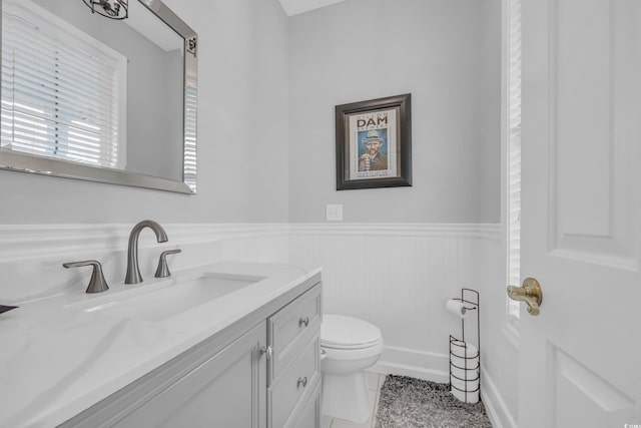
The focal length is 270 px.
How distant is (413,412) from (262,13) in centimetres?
258

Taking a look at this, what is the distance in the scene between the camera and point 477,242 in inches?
66.1

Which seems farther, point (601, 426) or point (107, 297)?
point (107, 297)

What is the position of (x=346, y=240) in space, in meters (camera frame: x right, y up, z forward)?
(0.19, -0.19, 1.99)

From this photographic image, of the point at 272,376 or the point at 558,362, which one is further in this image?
the point at 272,376

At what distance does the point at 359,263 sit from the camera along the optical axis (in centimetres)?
195

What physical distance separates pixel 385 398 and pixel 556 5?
1.84m

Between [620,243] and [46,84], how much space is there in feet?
4.36

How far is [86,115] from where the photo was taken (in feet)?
2.73

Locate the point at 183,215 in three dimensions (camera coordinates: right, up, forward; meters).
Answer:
(-0.59, 0.00, 1.18)

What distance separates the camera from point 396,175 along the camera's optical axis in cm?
184

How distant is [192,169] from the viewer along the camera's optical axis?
3.99ft

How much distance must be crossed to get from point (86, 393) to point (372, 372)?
189 cm

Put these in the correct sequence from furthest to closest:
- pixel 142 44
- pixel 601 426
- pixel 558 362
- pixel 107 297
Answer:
1. pixel 142 44
2. pixel 107 297
3. pixel 558 362
4. pixel 601 426

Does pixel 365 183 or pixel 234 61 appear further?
pixel 365 183

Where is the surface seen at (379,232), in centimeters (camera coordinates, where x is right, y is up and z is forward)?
(41, -13, 190)

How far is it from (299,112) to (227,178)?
956 mm

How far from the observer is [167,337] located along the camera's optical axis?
473 mm

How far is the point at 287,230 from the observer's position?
2.11m

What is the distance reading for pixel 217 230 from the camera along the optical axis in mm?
1370

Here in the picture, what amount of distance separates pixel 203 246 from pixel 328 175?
1055 millimetres

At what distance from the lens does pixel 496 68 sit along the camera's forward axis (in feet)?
4.59

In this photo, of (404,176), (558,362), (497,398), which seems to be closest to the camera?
(558,362)
